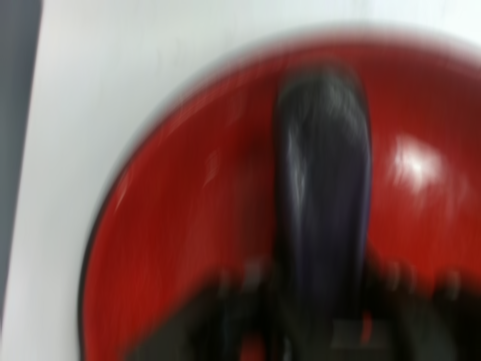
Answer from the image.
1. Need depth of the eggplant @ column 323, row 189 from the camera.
Close to 15.6 cm.
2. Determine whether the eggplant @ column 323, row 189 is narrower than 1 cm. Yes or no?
no
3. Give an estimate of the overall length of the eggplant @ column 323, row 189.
I'd guess 9.0 cm.
